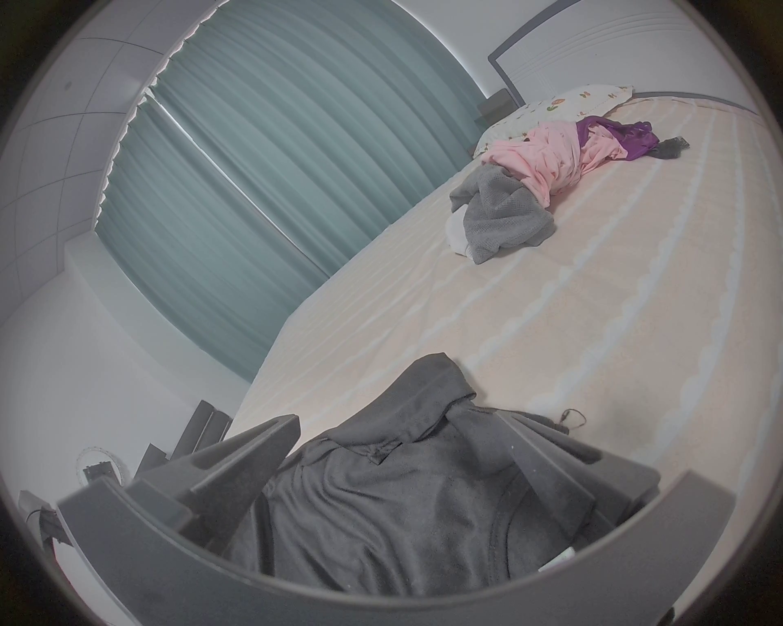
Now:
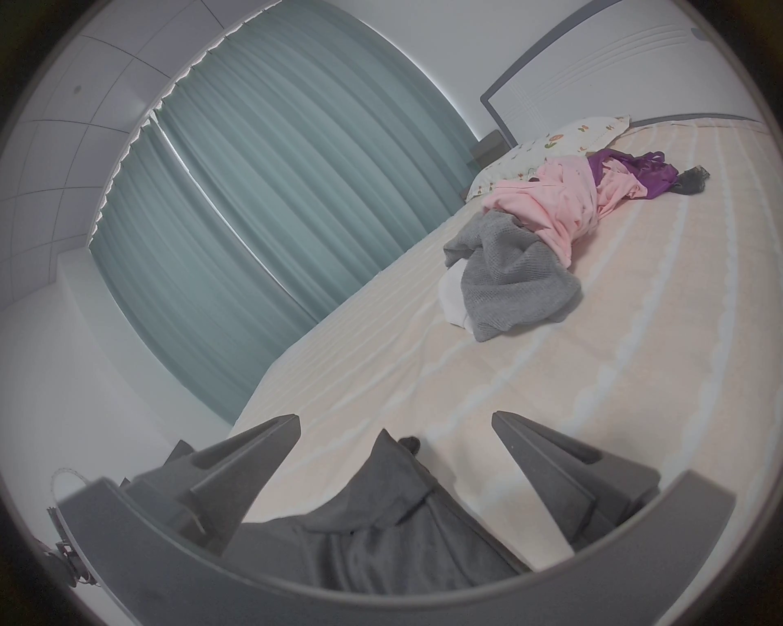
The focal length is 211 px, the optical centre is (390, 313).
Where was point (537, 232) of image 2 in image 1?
[522, 180]
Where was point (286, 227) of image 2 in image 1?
[296, 186]
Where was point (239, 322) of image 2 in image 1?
[254, 281]
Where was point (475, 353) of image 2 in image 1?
[473, 270]
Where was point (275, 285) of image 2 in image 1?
[287, 243]
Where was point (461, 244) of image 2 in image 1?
[464, 191]
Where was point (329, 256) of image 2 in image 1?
[339, 213]
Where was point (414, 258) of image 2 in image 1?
[423, 211]
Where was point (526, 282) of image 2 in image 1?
[512, 216]
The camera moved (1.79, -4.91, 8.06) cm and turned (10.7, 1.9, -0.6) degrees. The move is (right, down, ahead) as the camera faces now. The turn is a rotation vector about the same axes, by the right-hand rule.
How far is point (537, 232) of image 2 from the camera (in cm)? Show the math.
In image 1: (522, 180)
Lens distortion: too large to triangulate
Depth: about 19.0 cm
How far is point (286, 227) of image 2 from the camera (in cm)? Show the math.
In image 1: (296, 186)
Lens distortion: too large to triangulate
Depth: about 121.4 cm
